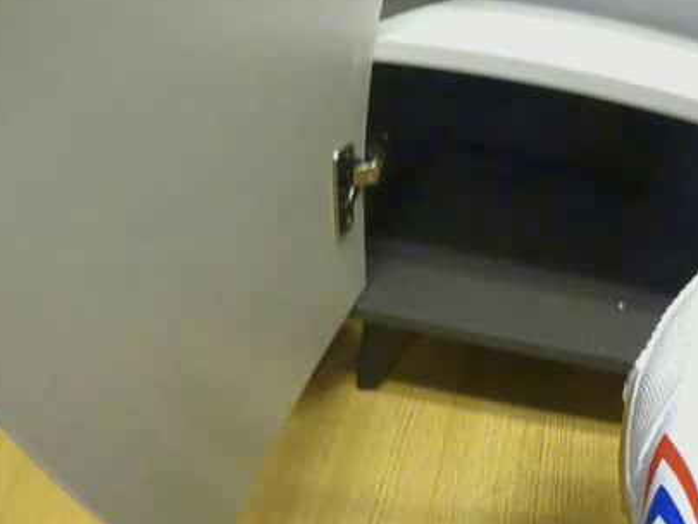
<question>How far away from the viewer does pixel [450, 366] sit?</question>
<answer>35 centimetres.</answer>
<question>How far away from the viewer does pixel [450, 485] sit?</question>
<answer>28 centimetres.</answer>
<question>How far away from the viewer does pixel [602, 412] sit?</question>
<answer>31 centimetres.</answer>
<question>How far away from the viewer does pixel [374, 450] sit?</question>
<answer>31 centimetres.</answer>
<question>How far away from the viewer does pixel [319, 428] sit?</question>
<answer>33 centimetres.</answer>
